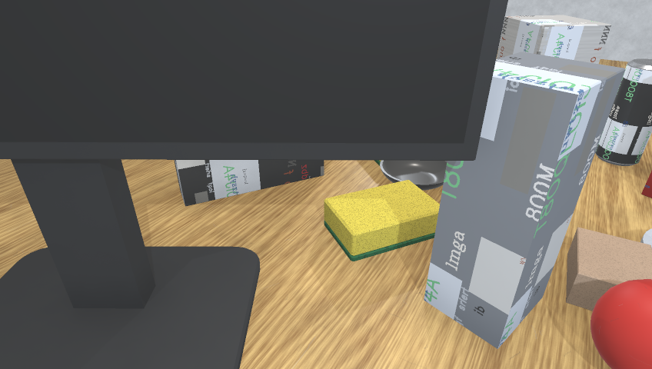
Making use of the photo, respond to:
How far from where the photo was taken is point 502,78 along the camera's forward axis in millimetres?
229

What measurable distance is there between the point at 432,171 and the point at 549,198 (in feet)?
0.954

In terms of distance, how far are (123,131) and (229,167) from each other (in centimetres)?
23.2

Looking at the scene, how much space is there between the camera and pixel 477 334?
30.6cm

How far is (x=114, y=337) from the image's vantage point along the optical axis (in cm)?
29.3

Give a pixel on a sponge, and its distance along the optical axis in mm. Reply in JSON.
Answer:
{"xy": [380, 219], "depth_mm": 385}

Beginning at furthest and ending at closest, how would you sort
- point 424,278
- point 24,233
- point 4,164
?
1. point 4,164
2. point 24,233
3. point 424,278

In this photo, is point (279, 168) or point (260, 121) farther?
point (279, 168)

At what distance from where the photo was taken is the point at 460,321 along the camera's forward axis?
316 millimetres

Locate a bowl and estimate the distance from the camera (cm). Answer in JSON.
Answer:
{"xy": [416, 172], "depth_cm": 52.9}

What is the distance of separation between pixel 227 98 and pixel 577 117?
0.621ft

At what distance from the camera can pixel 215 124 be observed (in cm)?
23.1

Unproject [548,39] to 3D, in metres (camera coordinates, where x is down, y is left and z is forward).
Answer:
(-0.140, -0.214, 0.391)

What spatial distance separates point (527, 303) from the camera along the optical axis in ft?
1.014

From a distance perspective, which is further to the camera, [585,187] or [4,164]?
[4,164]

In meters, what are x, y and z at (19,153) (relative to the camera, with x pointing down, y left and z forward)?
(-0.018, 0.182, 0.241)

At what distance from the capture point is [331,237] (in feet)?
1.357

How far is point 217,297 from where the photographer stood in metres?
0.328

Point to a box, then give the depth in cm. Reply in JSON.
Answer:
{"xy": [603, 265], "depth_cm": 32.9}

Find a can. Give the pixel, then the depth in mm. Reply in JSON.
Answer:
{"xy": [629, 117], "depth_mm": 525}

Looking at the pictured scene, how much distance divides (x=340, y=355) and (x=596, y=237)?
252 mm
